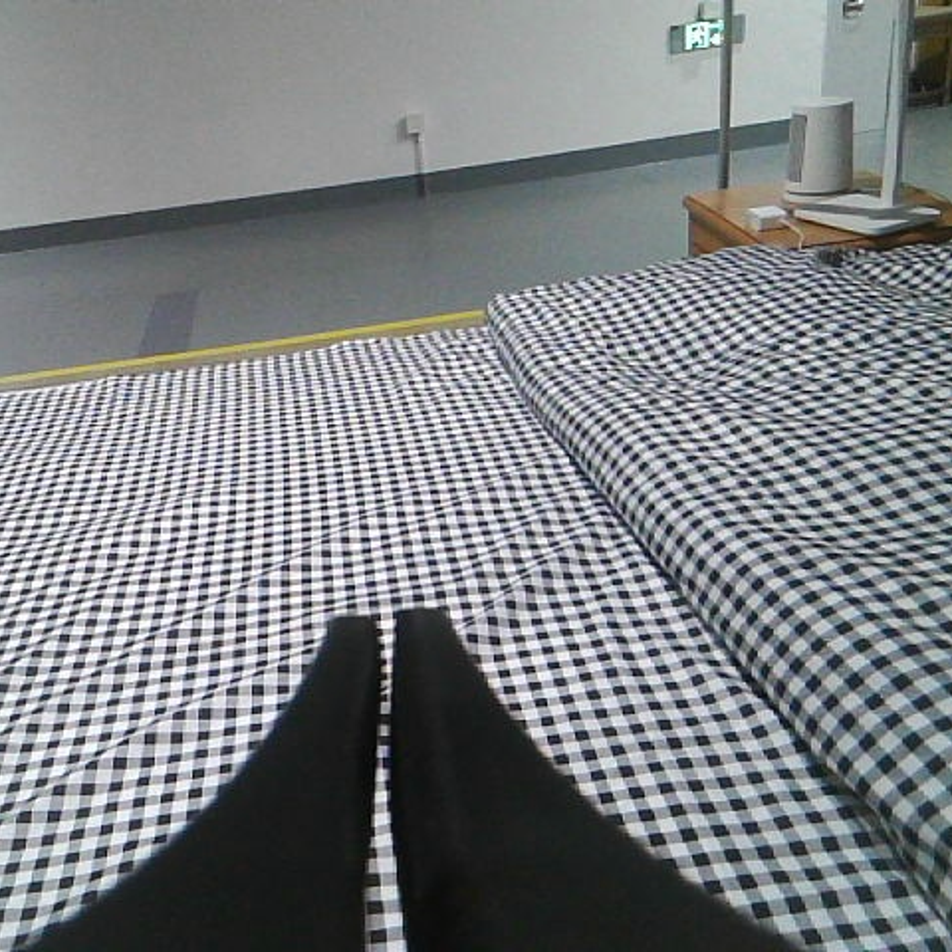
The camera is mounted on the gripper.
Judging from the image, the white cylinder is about 0.18 meters long.
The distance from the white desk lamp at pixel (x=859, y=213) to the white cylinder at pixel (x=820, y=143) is 0.19 meters.
